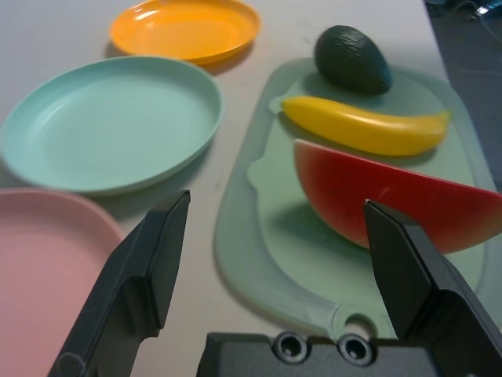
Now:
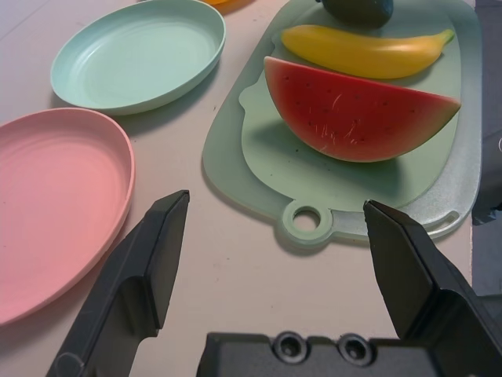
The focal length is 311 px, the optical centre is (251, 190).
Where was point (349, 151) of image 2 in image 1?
hidden
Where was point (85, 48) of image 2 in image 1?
[45, 107]
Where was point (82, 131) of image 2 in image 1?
[48, 218]
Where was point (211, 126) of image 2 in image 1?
[217, 208]
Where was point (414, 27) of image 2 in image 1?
[404, 102]
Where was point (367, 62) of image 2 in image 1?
[380, 139]
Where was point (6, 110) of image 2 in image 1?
out of view
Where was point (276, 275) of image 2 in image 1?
out of view
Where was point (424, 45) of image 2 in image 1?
[432, 125]
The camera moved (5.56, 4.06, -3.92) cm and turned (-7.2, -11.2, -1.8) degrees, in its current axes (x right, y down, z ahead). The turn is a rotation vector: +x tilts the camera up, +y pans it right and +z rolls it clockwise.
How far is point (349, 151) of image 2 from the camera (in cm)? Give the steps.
Same point in image 1: hidden, so can't triangulate
Estimated depth ≈ 20.1 cm
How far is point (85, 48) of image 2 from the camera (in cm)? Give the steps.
Same point in image 1: (45, 107)
Lens distortion: small
Without the rotation = (45, 107) rotated by (7.2, 11.2, 1.8) degrees = (120, 69)
Parallax in x = 120 - 85 = 35 px
Pixels from centre = 120 - 251 = -131 px
Depth = (focal length × move right - pixels from centre × move ahead) / parallax = (311 × 5.56 - (-131) × (-3.92)) / 35 = (1729.16 - 513.52) / 35 = 1215.64 / 35 = 34.7 cm
